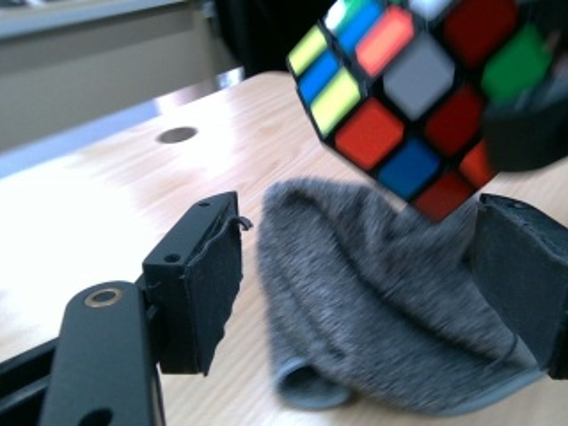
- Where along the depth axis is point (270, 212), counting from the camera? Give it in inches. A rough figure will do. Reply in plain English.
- Point (270, 212) lies at roughly 8 inches from the camera.
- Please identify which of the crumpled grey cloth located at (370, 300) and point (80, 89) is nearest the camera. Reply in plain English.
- Between the crumpled grey cloth located at (370, 300) and point (80, 89), the one closer to the camera is the crumpled grey cloth located at (370, 300).
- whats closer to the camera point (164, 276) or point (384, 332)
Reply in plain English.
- Depth-wise, of point (164, 276) and point (384, 332), the nearer is point (164, 276).
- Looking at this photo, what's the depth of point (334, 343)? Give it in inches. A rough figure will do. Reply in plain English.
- From where the picture was taken, point (334, 343) is about 7 inches away.
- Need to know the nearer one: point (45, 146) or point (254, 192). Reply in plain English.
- Of point (45, 146) and point (254, 192), the shallower in depth is point (254, 192).
